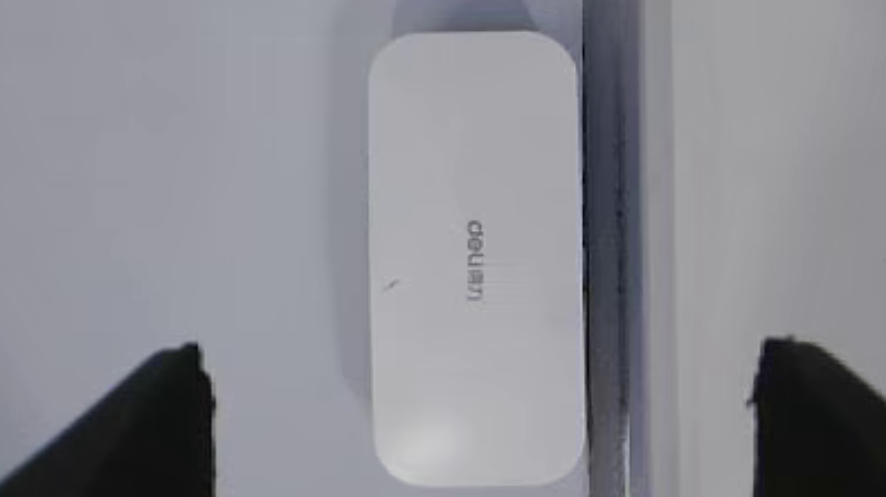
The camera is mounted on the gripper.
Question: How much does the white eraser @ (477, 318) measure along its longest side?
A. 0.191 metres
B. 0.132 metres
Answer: B.

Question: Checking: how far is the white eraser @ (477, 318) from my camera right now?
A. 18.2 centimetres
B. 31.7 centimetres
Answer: B.

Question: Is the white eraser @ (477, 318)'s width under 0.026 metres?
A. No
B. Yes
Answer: A.

